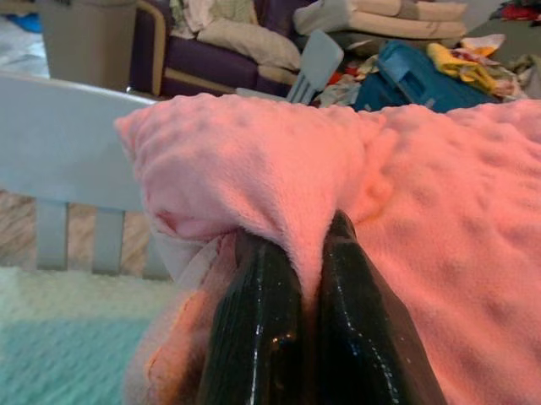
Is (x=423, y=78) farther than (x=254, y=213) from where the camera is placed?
Yes

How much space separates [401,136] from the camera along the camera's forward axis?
0.481 ft

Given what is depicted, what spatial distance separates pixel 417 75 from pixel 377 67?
238 millimetres

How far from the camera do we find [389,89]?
42.61 inches

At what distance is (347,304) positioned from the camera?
0.062 metres

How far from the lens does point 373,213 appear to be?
11.3cm

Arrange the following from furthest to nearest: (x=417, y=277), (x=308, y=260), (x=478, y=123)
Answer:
(x=478, y=123) > (x=417, y=277) > (x=308, y=260)

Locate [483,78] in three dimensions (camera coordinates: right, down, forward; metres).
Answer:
(0.579, -0.349, 0.958)

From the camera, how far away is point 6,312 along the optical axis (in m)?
0.478

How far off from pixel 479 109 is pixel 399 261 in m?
0.126

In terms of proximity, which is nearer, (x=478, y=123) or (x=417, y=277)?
(x=417, y=277)

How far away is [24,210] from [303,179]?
4.205ft

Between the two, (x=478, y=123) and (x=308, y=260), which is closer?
(x=308, y=260)

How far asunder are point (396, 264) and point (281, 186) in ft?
0.147

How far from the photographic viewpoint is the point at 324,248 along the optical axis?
7.5 cm

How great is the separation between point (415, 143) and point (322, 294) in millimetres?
95

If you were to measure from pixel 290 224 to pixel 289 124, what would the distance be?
48mm

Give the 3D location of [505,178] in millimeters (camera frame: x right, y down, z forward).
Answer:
(86, -9, 128)

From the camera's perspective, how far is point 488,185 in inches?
4.78

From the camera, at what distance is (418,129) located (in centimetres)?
15.1

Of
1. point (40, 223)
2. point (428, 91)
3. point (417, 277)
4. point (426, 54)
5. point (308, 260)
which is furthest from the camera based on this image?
point (426, 54)

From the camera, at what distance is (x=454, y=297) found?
92 mm

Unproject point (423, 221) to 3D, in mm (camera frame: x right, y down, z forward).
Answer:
(46, 6, 107)
